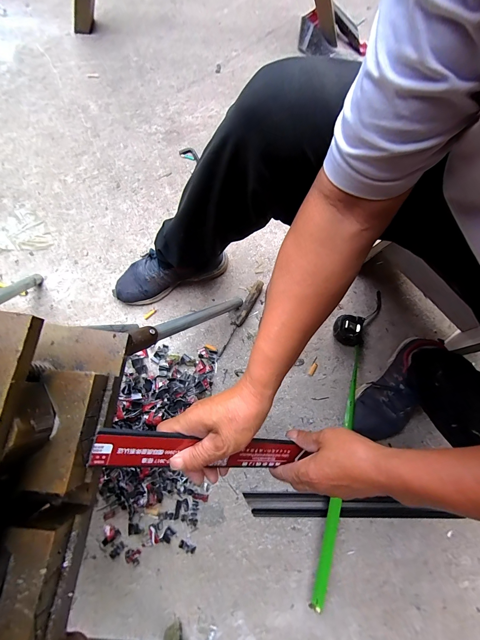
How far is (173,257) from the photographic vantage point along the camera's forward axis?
1.771 feet

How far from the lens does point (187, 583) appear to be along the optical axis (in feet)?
1.799

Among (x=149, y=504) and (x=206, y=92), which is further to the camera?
(x=206, y=92)

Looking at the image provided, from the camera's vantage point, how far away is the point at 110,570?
54.6cm

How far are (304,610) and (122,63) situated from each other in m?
1.531

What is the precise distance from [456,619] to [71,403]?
2.747 ft

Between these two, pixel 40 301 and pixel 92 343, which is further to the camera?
pixel 40 301

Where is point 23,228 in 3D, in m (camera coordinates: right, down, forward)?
(-0.586, -0.246, 0.735)

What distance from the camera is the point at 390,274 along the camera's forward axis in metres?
0.714

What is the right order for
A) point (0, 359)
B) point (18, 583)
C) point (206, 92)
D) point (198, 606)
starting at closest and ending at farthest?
1. point (0, 359)
2. point (18, 583)
3. point (198, 606)
4. point (206, 92)

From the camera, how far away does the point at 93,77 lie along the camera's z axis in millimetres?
861

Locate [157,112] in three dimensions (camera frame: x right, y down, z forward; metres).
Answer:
(-0.255, -0.641, 0.839)

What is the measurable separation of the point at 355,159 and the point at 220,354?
1.667 ft

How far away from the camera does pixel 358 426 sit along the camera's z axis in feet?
1.956

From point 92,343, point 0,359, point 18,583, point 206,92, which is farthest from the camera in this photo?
point 206,92

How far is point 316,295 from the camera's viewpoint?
0.299 metres

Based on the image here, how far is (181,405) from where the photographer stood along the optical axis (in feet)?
2.020

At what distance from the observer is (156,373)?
2.134ft

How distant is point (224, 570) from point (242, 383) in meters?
0.491

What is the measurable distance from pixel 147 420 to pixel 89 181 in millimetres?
682

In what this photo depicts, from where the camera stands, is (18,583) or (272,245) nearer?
(18,583)

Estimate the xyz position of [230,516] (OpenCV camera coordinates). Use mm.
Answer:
(-21, 419, 579)

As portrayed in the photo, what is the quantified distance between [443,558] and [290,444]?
0.512m
